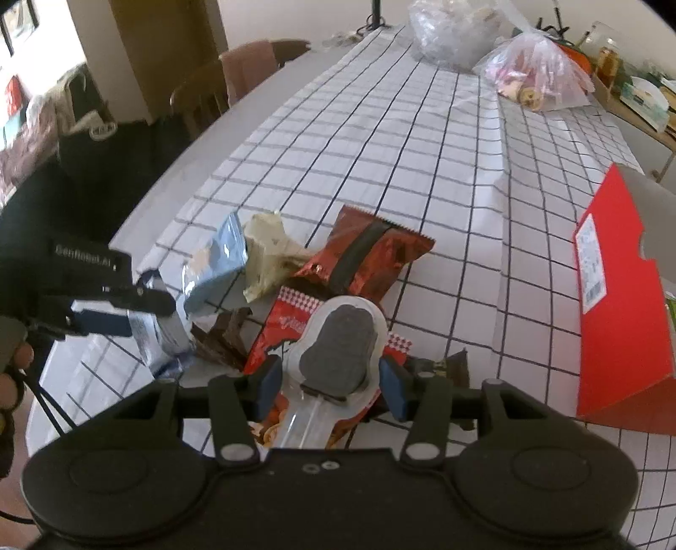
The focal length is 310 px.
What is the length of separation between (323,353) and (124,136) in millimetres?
738

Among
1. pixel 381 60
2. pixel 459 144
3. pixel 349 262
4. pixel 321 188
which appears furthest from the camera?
pixel 381 60

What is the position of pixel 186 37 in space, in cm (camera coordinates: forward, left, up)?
(162.0, 111.6, 190.3)

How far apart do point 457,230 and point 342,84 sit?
0.394 m

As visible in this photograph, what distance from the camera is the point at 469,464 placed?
0.050 metres

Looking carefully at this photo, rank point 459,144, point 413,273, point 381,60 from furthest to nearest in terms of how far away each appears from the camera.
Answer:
point 381,60 → point 459,144 → point 413,273

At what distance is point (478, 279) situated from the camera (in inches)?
10.04

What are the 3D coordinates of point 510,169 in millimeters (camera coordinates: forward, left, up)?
(333, -225, 149)

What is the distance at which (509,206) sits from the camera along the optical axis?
11.89 inches

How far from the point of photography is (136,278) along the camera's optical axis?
0.287 metres

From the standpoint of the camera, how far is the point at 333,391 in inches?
4.75

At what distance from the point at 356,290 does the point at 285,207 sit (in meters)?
0.152

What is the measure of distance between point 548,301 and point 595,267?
6.0 cm

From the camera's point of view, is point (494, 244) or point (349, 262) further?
point (494, 244)

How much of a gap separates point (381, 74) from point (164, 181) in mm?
453

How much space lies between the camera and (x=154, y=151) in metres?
0.593

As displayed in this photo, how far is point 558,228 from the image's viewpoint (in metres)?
0.282

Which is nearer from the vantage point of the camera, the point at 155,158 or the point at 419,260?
the point at 419,260

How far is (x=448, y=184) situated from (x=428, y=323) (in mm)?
176

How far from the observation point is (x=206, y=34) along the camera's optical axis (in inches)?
69.20

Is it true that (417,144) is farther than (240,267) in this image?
Yes

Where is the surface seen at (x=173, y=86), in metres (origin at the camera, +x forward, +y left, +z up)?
(1.750, 1.177, 1.485)

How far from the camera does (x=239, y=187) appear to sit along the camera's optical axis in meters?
0.346
